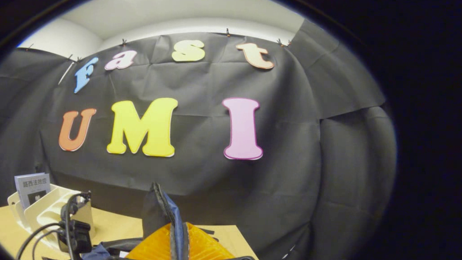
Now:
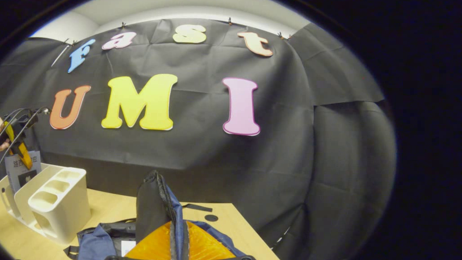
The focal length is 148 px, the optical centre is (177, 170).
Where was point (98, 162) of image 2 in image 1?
[104, 186]
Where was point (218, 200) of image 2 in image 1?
[221, 222]
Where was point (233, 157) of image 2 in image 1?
[236, 181]
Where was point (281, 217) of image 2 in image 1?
[286, 238]
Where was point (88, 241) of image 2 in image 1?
[89, 256]
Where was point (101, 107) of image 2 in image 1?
[107, 132]
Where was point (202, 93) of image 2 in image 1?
[203, 117]
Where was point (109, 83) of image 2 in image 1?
[113, 107]
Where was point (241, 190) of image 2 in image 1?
[245, 213]
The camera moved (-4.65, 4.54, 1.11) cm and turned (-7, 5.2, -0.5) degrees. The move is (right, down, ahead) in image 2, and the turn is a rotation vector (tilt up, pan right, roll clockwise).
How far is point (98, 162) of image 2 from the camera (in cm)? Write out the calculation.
In image 1: (104, 186)
Lens distortion: too large to triangulate
Depth ≈ 63.6 cm
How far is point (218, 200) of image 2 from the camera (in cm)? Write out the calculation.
In image 1: (221, 222)
Lens distortion: too large to triangulate
Depth ≈ 66.8 cm
